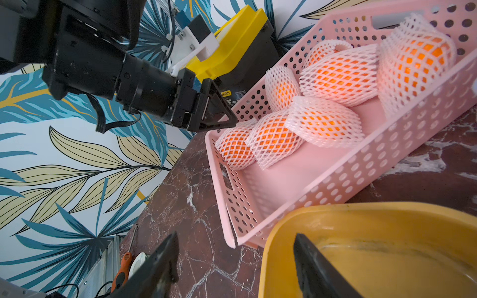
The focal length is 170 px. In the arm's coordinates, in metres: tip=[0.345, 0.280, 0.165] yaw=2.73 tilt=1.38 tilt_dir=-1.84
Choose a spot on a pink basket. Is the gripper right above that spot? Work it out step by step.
Pink basket: at (320, 176)
Where the gripper would land: (322, 295)
Offset right in the picture ≈ 0.051 m
Offset up in the picture ≈ 0.067 m
Picture right, in the arm's axes = (cos(yaw), sin(yaw)) = (cos(2.73), sin(2.73)) = (-0.916, 0.400)
Picture up, in the arm's axes = (-sin(yaw), cos(yaw)) = (-0.400, -0.916)
Move = offset right * picture right + offset up * picture up = 0.051 * (-0.916, 0.400) + 0.067 * (-0.400, -0.916) = (-0.074, -0.041) m
Target = tip + move = (0.345, 0.280) + (-0.074, -0.041) = (0.271, 0.239) m
Distance to move = sqrt((-0.074)^2 + (-0.041)^2) = 0.085 m
Lined up (within 0.02 m)? 0.085 >= 0.02, so no
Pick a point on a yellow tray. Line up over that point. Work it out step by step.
Yellow tray: at (401, 249)
Where the gripper would land: (322, 295)
Offset right in the picture ≈ 0.083 m
Offset up in the picture ≈ 0.021 m
Picture right, in the arm's axes = (cos(yaw), sin(yaw)) = (cos(2.73), sin(2.73)) = (-0.916, 0.400)
Picture up, in the arm's axes = (-sin(yaw), cos(yaw)) = (-0.400, -0.916)
Move = offset right * picture right + offset up * picture up = 0.083 * (-0.916, 0.400) + 0.021 * (-0.400, -0.916) = (-0.084, 0.014) m
Target = tip + move = (0.345, 0.280) + (-0.084, 0.014) = (0.261, 0.294) m
Distance to move = sqrt((-0.084)^2 + 0.014^2) = 0.085 m
Lined up to begin with (within 0.02 m)? 0.085 >= 0.02, so no
